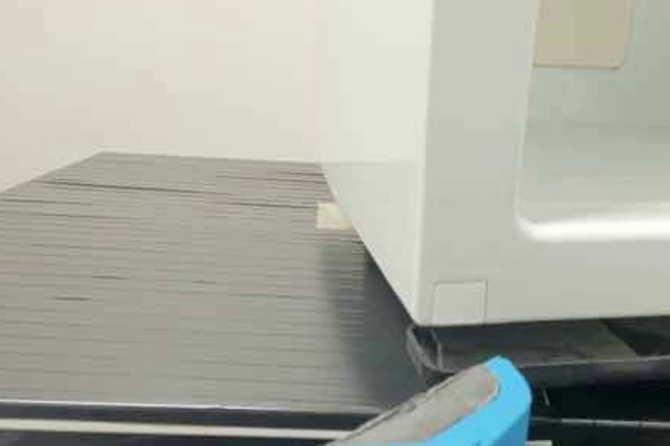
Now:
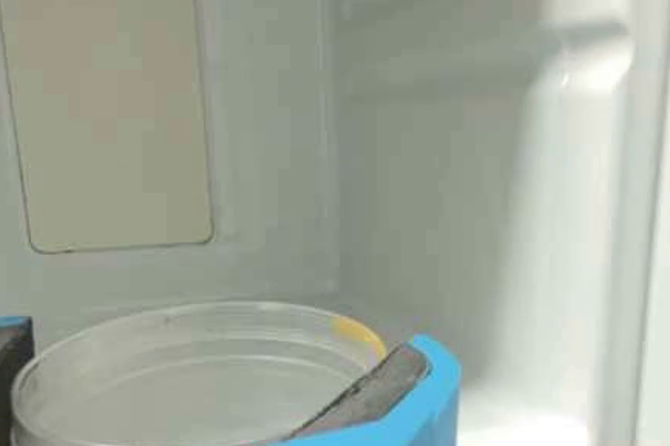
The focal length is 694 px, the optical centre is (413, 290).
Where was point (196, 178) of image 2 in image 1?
[622, 8]
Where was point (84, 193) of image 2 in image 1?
[536, 15]
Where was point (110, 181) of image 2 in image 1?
[557, 5]
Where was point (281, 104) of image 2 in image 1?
out of view
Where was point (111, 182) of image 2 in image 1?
[558, 7]
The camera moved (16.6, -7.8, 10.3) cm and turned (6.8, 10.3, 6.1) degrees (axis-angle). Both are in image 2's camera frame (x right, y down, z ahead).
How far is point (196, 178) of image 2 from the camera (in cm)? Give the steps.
In image 1: (622, 8)
Lens distortion: small
With the camera's turn undone = (622, 8) rotated by (-6.8, -10.3, -6.1) degrees = (462, 95)
Shift in x = 462 - 196 = 266 px
Pixels from centre = 462 - 413 = 49 px
Depth = (focal length * move right - pixels from centre * move ahead) / shift = (694 * 16.6 - 49 * 10.3) / 266 = (11520.4 - 504.7) / 266 = 11015.7 / 266 = 41.4 cm
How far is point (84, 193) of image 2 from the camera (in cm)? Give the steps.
In image 1: (536, 15)
Lens distortion: small
With the camera's turn undone = (536, 15) rotated by (-6.8, -10.3, -6.1) degrees = (384, 105)
Shift in x = 384 - 84 = 300 px
Pixels from centre = 384 - 413 = -29 px
Depth = (focal length * move right - pixels from centre * move ahead) / shift = (694 * 16.6 - (-29) * 10.3) / 300 = (11520.4 - (-298.7)) / 300 = 11819.1 / 300 = 39.4 cm
